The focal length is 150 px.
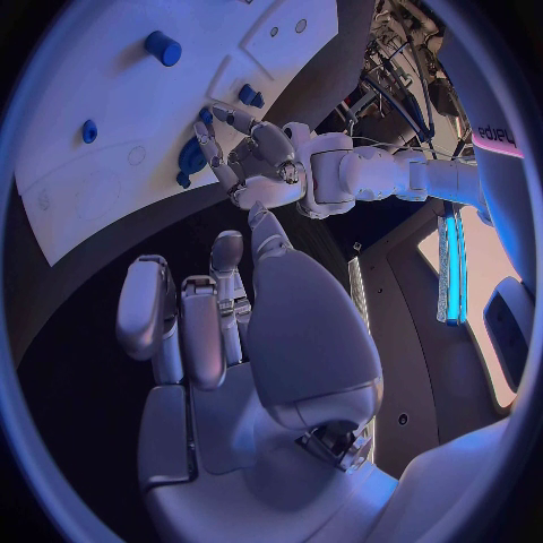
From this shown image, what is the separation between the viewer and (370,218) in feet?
7.869

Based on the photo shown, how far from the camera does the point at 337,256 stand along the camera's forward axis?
246.9 centimetres

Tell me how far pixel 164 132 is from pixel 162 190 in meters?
0.094

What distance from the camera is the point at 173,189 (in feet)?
0.764

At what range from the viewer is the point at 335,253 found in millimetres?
2416

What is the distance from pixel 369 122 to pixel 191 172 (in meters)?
1.643

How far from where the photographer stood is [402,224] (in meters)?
2.129

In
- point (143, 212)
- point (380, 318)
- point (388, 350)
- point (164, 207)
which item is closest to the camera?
point (143, 212)

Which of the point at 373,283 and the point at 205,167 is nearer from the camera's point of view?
the point at 205,167

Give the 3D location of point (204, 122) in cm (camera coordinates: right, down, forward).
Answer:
(-8.6, -16.1, 15.9)

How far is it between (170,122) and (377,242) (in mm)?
3258

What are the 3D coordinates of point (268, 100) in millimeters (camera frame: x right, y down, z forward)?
(2, -263, 223)

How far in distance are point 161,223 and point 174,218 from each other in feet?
0.140

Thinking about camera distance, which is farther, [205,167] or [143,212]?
[205,167]

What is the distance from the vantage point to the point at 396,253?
1.982 meters

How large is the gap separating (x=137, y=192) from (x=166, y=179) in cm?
5.3

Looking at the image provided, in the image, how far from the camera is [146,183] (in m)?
0.169

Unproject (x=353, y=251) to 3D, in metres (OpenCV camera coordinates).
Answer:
(1.725, -0.310, 2.763)

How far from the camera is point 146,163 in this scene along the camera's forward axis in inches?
5.69

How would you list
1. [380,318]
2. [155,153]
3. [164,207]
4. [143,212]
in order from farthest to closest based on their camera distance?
[380,318] → [164,207] → [143,212] → [155,153]

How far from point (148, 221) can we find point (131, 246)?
0.057 m

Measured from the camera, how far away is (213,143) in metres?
0.163

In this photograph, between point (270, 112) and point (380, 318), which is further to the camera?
point (380, 318)
